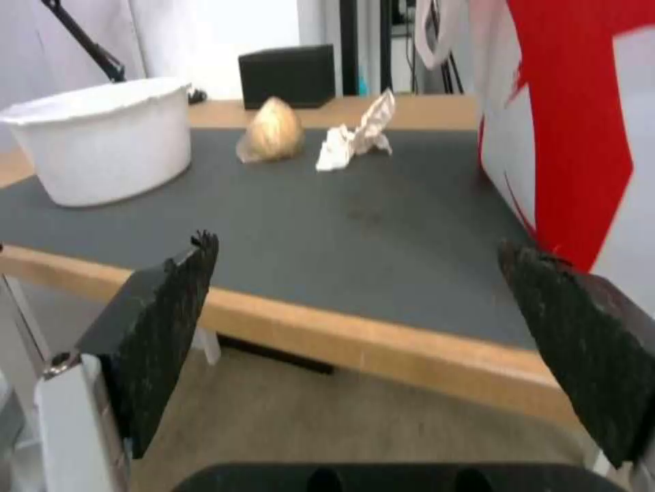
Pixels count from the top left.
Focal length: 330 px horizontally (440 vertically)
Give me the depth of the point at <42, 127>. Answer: 14.9 in
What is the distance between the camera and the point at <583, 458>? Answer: 36.8 in
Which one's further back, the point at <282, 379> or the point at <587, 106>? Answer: the point at <282, 379>
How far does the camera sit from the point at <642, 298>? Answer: 7.1 in
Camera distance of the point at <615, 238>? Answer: 7.2 in
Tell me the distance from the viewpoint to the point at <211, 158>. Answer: 21.1 in
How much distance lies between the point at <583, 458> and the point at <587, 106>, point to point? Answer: 42.9 in
